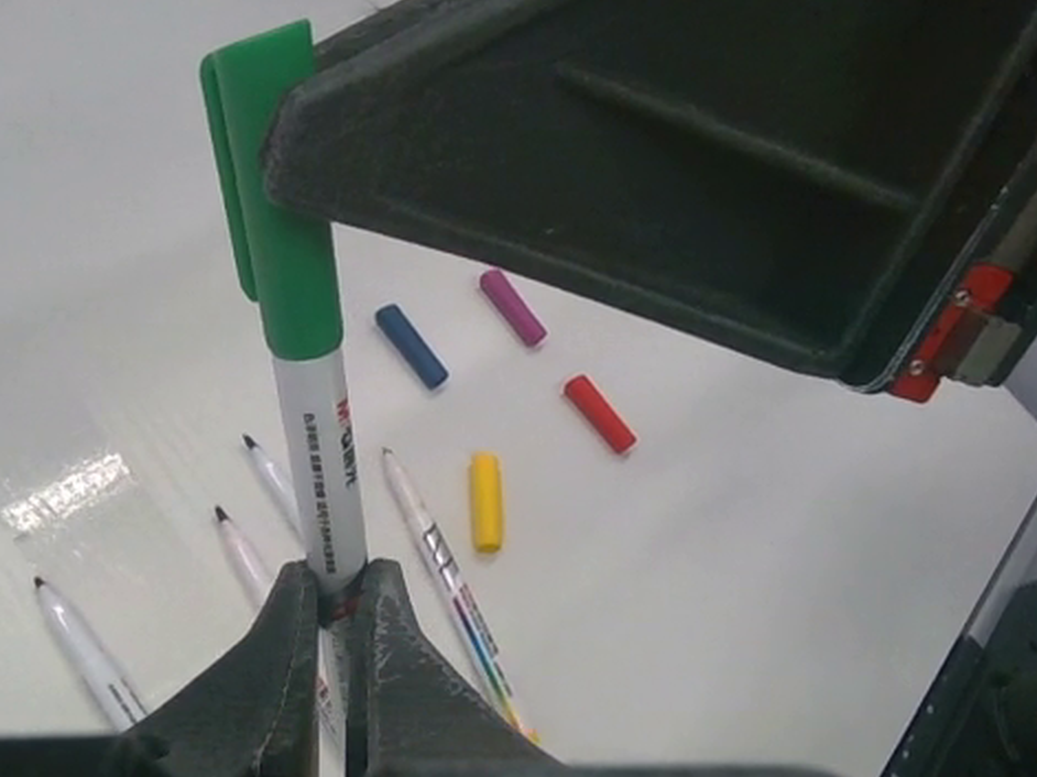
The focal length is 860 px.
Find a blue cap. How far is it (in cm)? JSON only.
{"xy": [395, 324], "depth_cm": 38.0}
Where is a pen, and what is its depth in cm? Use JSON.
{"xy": [86, 654], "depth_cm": 27.3}
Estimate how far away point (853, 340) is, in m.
0.111
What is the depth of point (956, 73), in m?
0.100
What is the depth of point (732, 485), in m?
0.427
